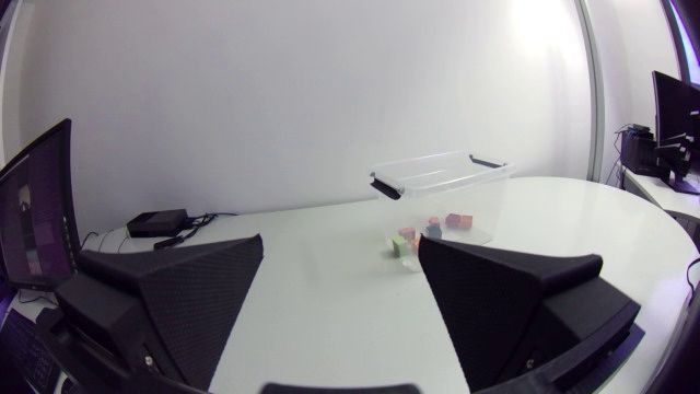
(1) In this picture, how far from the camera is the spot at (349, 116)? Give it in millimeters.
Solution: It's about 761mm away.
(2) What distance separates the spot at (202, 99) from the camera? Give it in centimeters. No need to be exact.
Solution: That's 71cm.
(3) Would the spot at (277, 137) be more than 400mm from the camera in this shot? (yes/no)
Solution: Yes
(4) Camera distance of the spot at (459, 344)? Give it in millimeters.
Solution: I'd estimate 64mm.
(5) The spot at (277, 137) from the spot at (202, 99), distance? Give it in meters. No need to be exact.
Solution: I get 0.30m.
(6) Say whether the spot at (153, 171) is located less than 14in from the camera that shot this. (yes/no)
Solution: No
